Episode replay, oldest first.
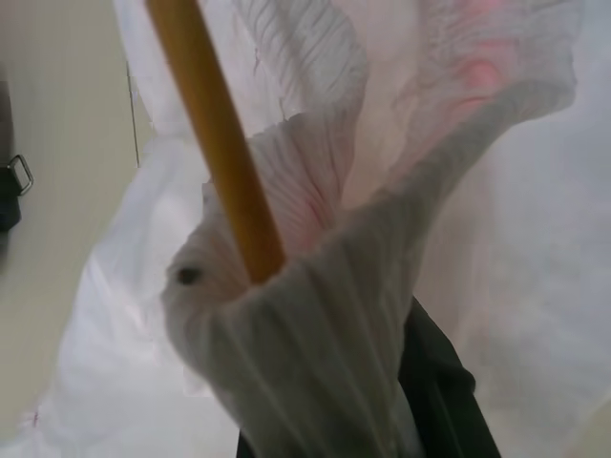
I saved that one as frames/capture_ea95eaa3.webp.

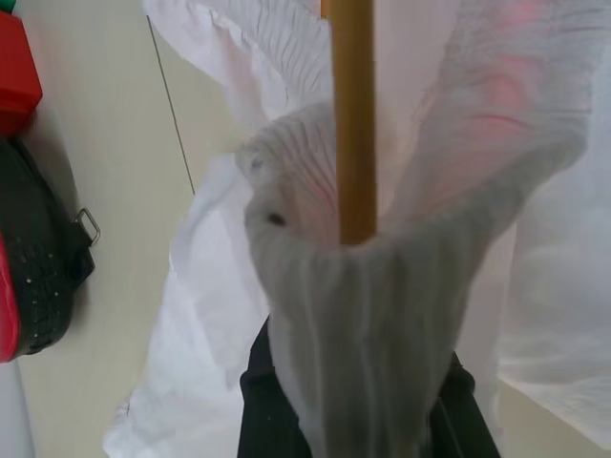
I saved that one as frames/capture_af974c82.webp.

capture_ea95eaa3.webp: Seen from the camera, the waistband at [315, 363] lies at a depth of 0.06 m.
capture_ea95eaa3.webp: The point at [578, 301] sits 0.14 m from the camera.
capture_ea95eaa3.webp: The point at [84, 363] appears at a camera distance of 0.22 m.
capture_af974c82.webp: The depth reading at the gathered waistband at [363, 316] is 0.06 m.
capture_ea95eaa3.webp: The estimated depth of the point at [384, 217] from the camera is 0.09 m.
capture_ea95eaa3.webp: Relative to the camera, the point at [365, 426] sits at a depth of 0.06 m.
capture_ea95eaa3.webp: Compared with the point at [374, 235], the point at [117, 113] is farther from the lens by 0.19 m.
